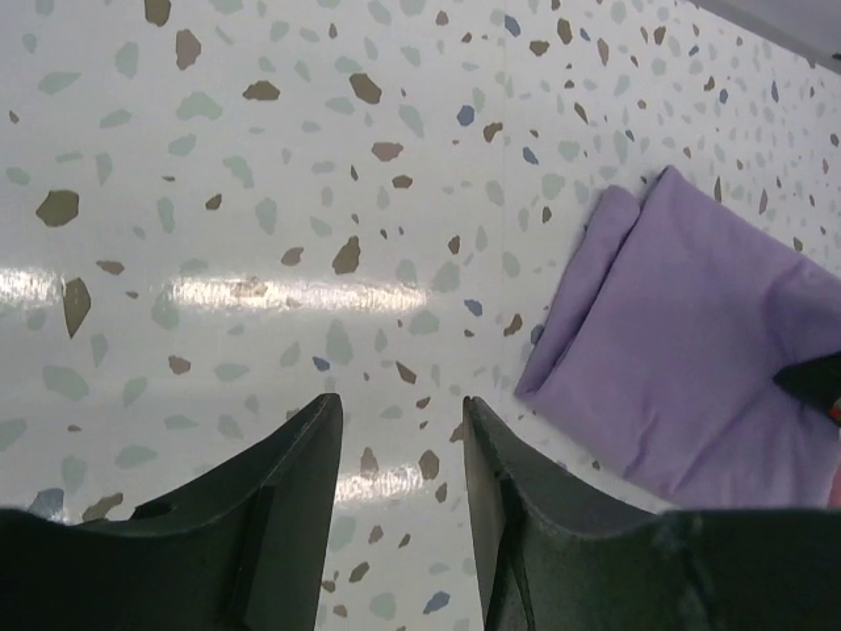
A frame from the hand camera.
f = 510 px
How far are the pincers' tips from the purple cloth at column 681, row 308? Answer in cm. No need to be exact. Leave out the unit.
32
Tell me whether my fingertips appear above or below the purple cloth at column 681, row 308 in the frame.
below
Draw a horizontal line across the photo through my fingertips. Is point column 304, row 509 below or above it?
below
